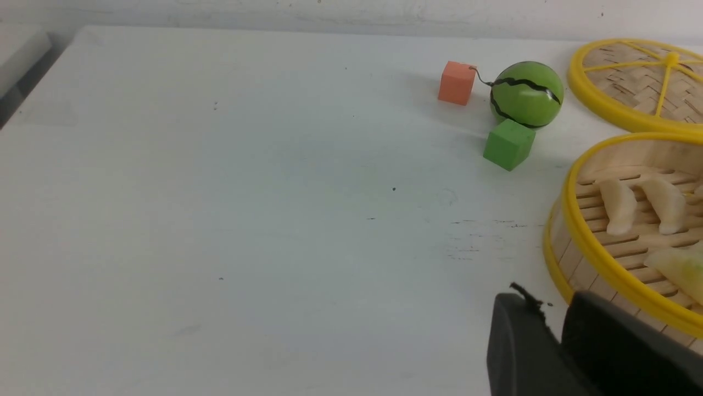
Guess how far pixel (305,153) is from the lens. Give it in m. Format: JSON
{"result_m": 0.527}
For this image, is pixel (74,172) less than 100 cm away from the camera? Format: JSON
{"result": true}
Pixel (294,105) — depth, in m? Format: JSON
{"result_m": 0.590}
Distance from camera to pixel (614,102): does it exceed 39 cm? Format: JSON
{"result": true}
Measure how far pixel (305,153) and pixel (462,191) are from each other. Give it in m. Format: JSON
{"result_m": 0.167}
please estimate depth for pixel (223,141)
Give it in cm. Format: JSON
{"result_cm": 53.6}
